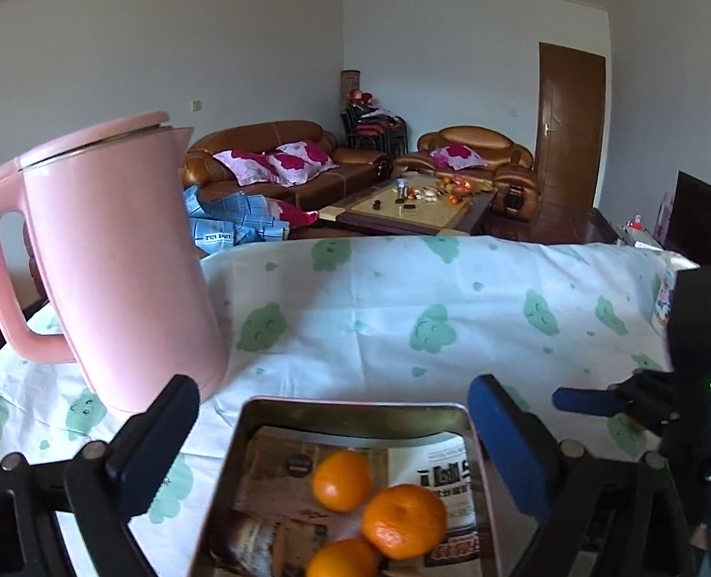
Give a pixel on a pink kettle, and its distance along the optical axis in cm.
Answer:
(115, 265), 17.7 cm

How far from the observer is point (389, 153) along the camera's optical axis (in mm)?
3808

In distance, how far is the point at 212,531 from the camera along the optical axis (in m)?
0.131

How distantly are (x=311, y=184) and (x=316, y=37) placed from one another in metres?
2.440

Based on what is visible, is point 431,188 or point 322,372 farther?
point 431,188

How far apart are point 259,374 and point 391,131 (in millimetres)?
4017

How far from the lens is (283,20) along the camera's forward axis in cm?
276.8

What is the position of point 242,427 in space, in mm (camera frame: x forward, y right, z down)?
(194, -71, 89)

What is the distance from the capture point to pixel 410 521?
14.6 cm

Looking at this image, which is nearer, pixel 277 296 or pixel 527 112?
pixel 277 296

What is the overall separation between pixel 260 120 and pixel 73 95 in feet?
6.204

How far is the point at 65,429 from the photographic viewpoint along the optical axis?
0.646 feet

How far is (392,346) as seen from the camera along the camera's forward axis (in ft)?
1.080

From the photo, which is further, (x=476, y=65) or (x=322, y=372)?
(x=476, y=65)

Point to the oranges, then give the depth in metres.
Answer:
[402, 520], 0.147 metres

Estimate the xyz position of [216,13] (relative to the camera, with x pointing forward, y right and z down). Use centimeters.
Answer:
(206.5, -117.6, -243.9)

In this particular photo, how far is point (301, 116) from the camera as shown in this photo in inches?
136.97

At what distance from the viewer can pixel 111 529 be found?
1.57 inches

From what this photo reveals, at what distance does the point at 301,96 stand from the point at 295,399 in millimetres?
3941
